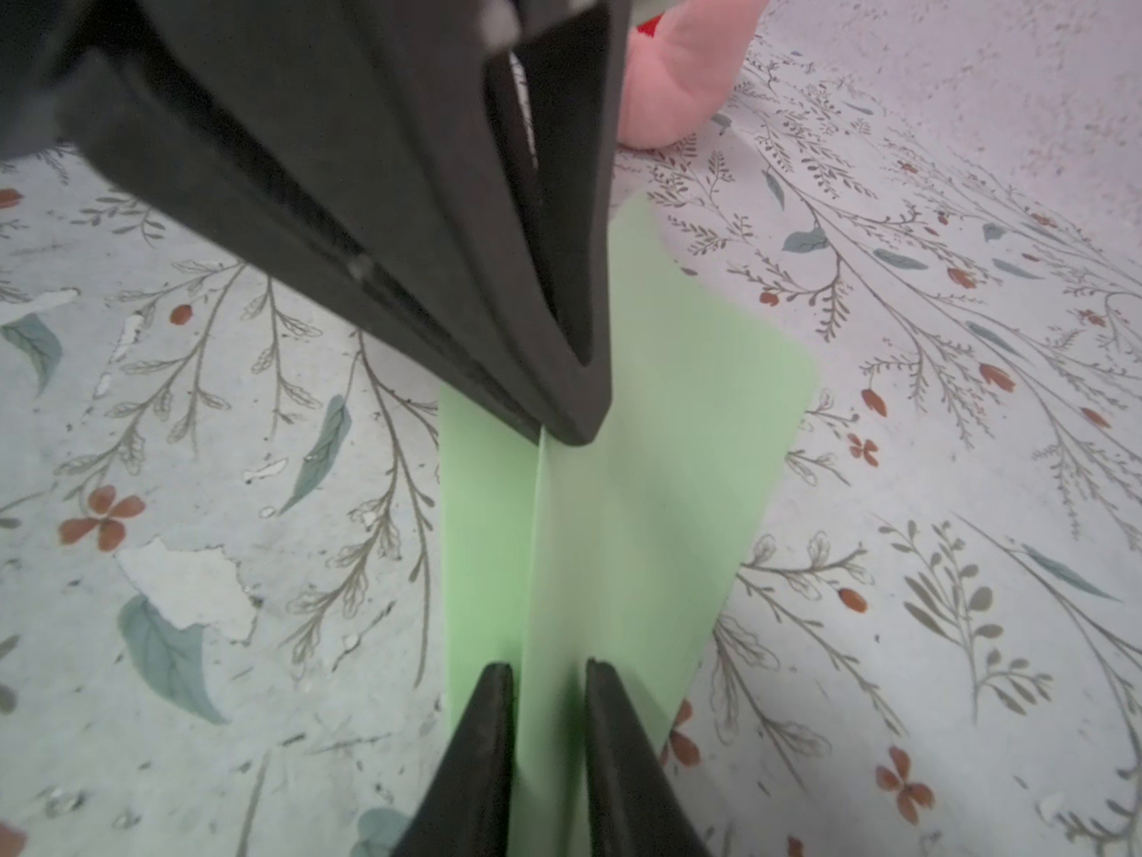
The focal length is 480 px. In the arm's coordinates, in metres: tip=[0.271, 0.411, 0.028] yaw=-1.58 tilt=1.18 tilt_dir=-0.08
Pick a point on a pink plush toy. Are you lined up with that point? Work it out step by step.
Pink plush toy: pixel (678, 73)
Spot straight below the gripper: (543, 694)
Offset right in the picture ≈ 0.057 m
Offset up in the picture ≈ 0.237 m
Picture right, in the arm's axes = (cos(yaw), sin(yaw)) = (cos(-1.58), sin(-1.58)) = (-0.009, -1.000)
Picture up, in the arm's axes = (-sin(yaw), cos(yaw)) = (1.000, -0.009)
Move = offset right × picture right + offset up × picture up = 0.057 × (-0.009, -1.000) + 0.237 × (1.000, -0.009) = (0.236, -0.059) m
Goal = tip + move = (0.271, 0.411) + (0.236, -0.059) = (0.507, 0.352) m
Distance to move = √(0.236² + (-0.059)²) = 0.243 m
Lined up (within 0.02 m)? 0.243 ≥ 0.02, so no
